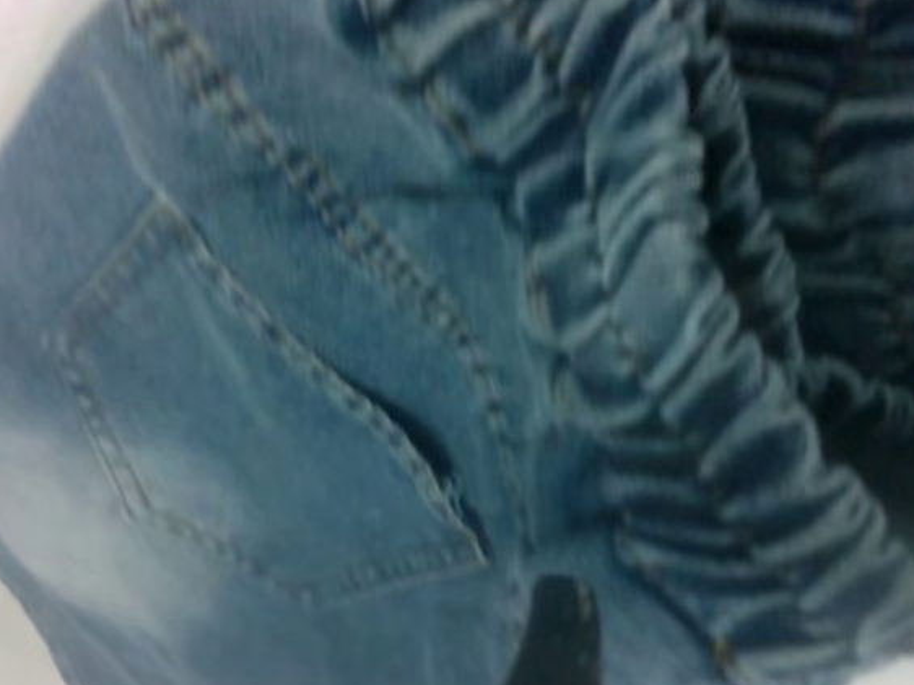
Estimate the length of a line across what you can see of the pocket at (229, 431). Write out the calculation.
Actual size: about 11.9 cm
Edges: (78, 298), (403, 584)
Size in pixels = sqrt((403 - 78)^2 + (584 - 298)^2) = 433 px
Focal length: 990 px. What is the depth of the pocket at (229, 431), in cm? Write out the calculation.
Depth = focal length * actual size / size in pixels = 990 * 11.9 / 433 = 27.2 cm
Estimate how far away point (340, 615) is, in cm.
31.0
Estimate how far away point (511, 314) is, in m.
0.20
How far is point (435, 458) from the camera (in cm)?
24.0
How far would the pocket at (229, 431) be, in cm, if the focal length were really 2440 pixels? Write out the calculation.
Depth = focal length * actual size / size in pixels = 2440 * 11.9 / 433 = 67.1 cm
